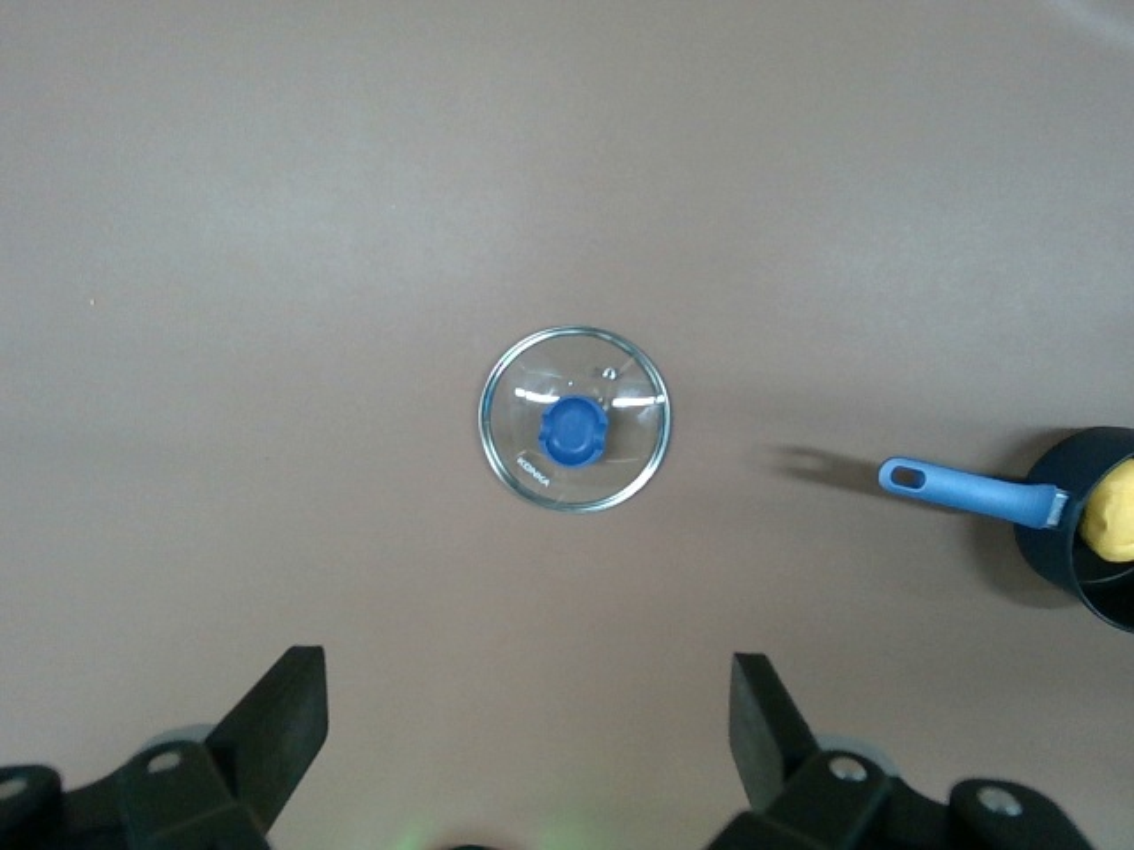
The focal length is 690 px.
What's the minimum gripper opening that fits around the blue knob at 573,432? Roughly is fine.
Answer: around 53 mm
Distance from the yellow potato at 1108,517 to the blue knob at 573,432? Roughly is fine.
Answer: around 442 mm
